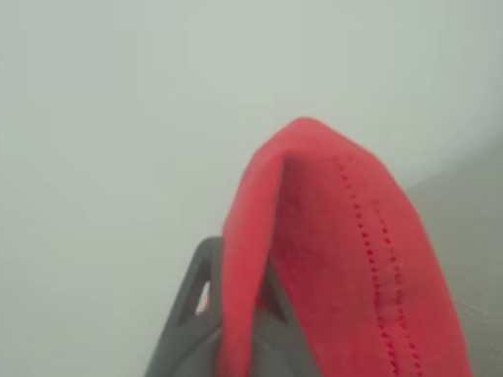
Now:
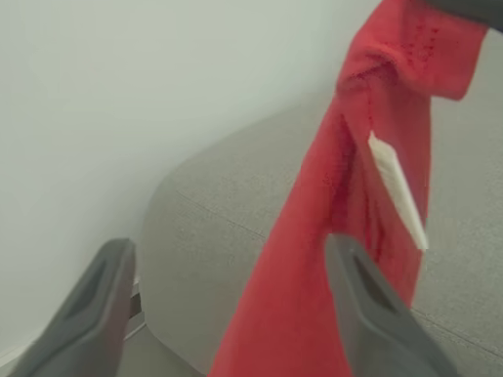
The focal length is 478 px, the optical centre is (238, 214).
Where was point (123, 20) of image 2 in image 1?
[299, 96]
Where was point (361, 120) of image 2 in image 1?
moved
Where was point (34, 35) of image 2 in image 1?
[225, 118]
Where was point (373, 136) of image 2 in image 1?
moved
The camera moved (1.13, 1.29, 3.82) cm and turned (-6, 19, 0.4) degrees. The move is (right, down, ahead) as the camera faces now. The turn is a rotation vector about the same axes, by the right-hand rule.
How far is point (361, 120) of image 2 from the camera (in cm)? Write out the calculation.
Match in image 1: it moved, so can't triangulate
Estimated depth: about 12.3 cm
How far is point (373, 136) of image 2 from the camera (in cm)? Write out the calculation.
Match in image 1: it moved, so can't triangulate
Estimated depth: about 12.4 cm
